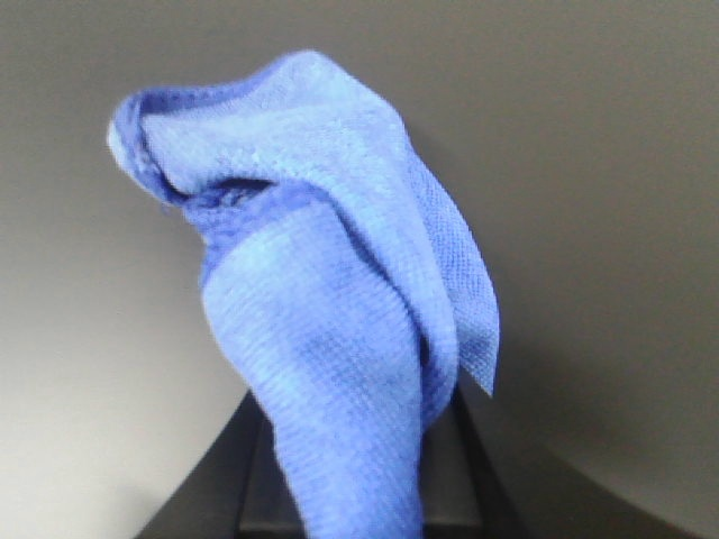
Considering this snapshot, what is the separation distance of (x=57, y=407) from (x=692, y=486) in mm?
206

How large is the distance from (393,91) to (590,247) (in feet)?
0.247

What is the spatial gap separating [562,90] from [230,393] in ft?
0.453

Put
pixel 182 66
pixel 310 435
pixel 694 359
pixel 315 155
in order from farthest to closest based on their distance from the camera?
pixel 694 359 > pixel 182 66 > pixel 315 155 > pixel 310 435

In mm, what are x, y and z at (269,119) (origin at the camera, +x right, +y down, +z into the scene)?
(-18, -27, 116)

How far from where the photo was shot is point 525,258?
0.160 m

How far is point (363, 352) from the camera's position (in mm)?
85

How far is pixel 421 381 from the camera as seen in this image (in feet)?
0.296

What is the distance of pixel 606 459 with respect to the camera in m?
0.185

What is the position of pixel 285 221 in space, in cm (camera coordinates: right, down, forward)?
(-1.1, -0.5, 8.9)

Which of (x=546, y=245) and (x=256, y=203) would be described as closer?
(x=256, y=203)

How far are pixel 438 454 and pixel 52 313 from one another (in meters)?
0.124

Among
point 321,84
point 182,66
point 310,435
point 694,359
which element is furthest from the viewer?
point 694,359

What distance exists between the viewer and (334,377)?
8.2cm

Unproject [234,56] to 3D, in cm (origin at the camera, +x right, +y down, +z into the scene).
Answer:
(-3.8, -5.9, 17.2)

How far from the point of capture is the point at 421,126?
162 mm

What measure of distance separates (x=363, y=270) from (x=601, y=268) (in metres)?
0.110

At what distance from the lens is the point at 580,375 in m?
0.181

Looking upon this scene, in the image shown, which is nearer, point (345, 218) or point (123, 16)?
point (345, 218)

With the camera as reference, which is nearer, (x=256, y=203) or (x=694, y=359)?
(x=256, y=203)

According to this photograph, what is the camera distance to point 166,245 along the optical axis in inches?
6.64

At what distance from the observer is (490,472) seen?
0.244 feet

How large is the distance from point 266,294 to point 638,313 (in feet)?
0.470
